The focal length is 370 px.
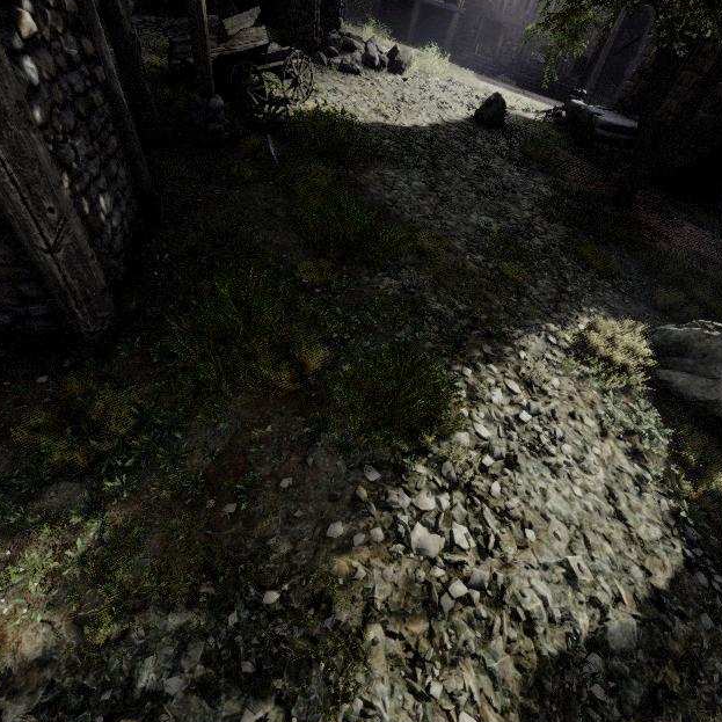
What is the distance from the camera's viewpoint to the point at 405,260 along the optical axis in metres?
6.48

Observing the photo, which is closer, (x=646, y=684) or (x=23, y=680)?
(x=23, y=680)

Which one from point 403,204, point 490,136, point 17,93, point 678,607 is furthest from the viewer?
point 490,136

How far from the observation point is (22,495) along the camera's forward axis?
3.61m

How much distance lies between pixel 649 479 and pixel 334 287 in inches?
193

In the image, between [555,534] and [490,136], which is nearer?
[555,534]

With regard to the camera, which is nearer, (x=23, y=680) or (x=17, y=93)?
(x=23, y=680)

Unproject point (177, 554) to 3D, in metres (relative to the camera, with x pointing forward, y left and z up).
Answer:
(3.38, 1.66, -1.76)

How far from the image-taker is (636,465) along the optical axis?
4743 mm

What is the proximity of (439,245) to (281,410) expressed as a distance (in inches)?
188

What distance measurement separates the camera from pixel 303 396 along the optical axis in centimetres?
434

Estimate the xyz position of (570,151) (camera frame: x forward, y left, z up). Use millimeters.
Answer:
(13723, -7786, 7777)

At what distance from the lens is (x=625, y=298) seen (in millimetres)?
7349

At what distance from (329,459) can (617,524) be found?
10.7 ft

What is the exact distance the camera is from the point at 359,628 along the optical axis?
3159 mm

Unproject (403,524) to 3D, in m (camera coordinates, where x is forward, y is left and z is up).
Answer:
(3.63, -0.42, -1.61)

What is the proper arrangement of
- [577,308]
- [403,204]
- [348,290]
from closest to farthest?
1. [348,290]
2. [577,308]
3. [403,204]

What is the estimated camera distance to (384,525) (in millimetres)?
3641

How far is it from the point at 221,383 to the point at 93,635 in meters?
2.33

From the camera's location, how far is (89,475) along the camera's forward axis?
3634mm

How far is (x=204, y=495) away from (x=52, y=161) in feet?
11.4

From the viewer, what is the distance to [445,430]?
4276 millimetres

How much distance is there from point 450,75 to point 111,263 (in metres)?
20.2
